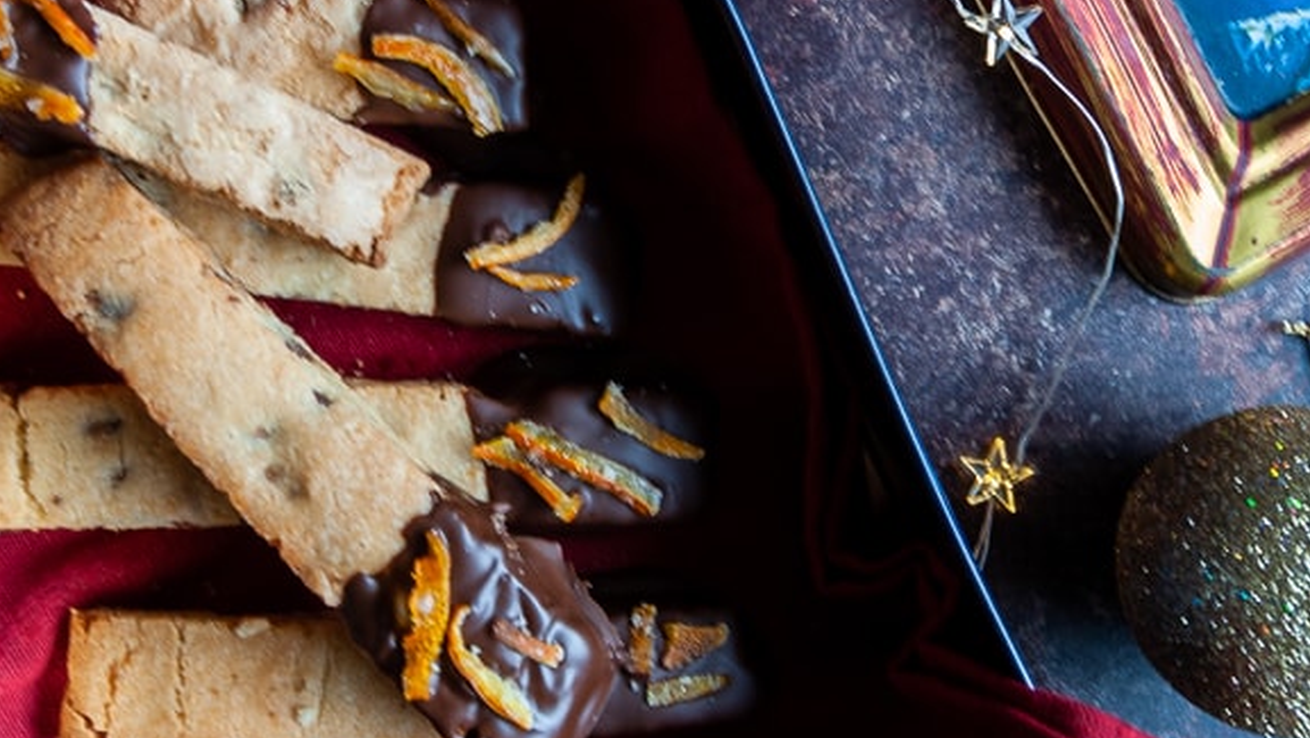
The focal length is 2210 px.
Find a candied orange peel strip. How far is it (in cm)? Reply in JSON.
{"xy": [427, 621], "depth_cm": 27.6}
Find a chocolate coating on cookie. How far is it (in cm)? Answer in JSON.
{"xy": [491, 641], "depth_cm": 27.8}
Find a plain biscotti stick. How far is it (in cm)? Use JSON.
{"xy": [446, 425], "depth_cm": 29.8}
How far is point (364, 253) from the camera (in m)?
0.292
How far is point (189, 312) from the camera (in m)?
0.284
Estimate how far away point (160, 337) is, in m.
0.283
